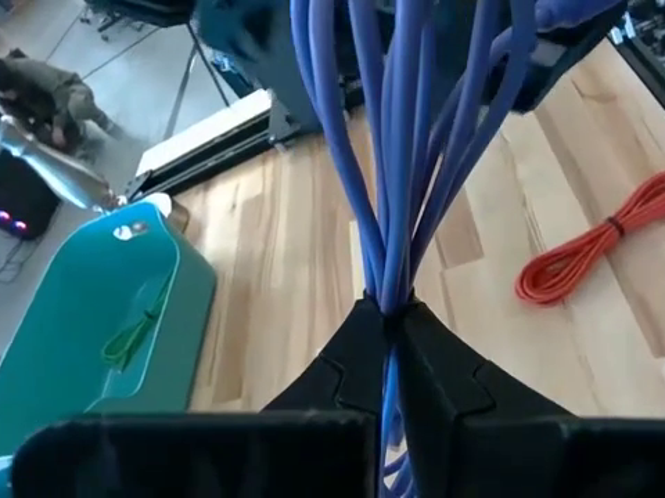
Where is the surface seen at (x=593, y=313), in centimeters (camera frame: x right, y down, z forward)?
(19.6, 4.8, 32.7)

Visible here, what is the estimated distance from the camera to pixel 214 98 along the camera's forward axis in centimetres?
301.1

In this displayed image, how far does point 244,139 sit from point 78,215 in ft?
9.80

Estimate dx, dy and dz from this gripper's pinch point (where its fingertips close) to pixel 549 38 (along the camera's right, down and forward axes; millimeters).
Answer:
(70, -102, 62)

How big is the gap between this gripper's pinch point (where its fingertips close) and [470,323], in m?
0.29

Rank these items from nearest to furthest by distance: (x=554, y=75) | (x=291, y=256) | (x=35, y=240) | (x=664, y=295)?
(x=554, y=75), (x=664, y=295), (x=291, y=256), (x=35, y=240)

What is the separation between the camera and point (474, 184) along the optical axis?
1.486ft

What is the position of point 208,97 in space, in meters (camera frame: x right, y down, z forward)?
(-0.843, -1.034, 3.088)

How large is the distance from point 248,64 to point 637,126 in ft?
1.31

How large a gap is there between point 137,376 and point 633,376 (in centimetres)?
51.4

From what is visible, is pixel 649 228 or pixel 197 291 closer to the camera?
pixel 649 228

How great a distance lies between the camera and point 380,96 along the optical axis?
9.1 centimetres

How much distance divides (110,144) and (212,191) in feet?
10.81

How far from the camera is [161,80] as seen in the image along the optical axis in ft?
12.34

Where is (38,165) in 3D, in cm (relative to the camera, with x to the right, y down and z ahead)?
(-37.5, -10.7, 58.2)

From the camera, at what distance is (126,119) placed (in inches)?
144.26

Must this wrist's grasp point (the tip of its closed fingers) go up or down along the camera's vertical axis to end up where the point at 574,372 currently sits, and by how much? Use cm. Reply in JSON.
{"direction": "down", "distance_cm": 6.9}

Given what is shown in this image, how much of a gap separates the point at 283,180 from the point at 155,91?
354.1 centimetres

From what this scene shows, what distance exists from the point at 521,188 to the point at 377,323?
1.242ft

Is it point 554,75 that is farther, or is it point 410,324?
point 554,75

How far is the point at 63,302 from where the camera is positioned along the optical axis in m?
0.57

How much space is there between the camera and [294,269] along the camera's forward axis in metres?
0.52

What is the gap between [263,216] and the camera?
1.999 feet

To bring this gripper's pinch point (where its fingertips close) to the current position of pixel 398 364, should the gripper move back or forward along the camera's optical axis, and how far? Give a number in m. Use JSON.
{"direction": "back", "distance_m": 0.021}

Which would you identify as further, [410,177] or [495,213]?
[495,213]

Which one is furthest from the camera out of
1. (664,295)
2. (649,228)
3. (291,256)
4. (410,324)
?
(291,256)

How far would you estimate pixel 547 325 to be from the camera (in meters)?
0.34
